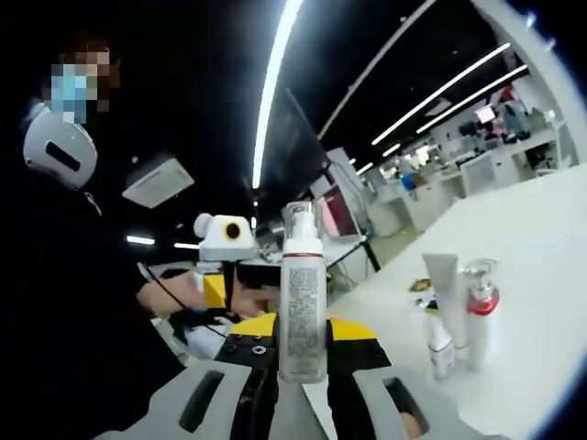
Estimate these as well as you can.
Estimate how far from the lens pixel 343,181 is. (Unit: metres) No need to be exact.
4.89

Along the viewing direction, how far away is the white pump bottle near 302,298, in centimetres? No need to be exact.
11

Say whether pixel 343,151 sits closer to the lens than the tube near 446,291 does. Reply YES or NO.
NO.

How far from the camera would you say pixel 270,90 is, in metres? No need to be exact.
1.76

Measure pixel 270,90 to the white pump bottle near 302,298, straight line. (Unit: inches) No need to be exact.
92

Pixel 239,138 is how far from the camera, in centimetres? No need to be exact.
280

